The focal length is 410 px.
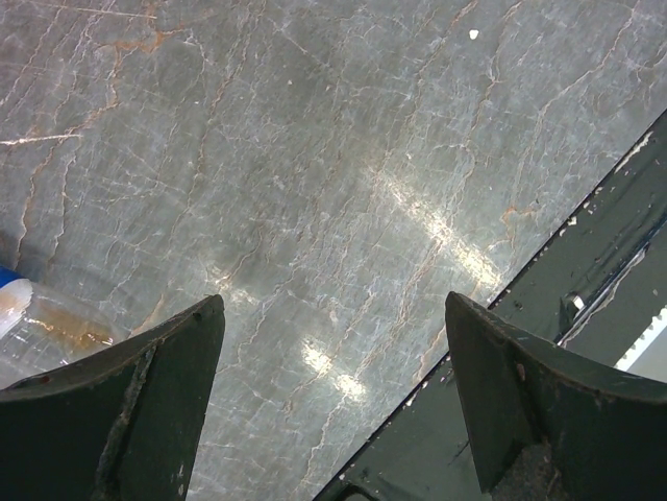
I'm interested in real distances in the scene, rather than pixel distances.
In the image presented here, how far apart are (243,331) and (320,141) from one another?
0.14m

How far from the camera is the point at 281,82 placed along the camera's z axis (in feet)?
0.90

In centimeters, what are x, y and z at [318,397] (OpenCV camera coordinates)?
(-1.6, 10.7, 29.9)

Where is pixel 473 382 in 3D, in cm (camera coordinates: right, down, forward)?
(3.9, 3.8, 11.9)

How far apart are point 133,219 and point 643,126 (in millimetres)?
384

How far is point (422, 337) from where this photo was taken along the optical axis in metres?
0.31

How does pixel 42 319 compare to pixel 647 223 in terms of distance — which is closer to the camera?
pixel 42 319

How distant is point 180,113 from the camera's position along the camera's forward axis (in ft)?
0.87

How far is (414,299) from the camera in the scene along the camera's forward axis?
302 millimetres

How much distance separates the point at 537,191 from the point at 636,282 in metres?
0.11

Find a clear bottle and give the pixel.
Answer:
(42, 329)

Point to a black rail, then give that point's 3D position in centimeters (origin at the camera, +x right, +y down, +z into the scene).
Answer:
(584,272), at (19.3, 1.7, 31.9)

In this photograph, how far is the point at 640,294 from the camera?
12.85 inches

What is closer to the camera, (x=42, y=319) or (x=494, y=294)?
(x=42, y=319)

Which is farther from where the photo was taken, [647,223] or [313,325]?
[647,223]

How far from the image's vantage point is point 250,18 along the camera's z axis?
0.27 metres

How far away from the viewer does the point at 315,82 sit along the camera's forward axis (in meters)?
0.28

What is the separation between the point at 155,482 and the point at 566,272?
0.32m

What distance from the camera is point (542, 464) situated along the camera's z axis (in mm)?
79
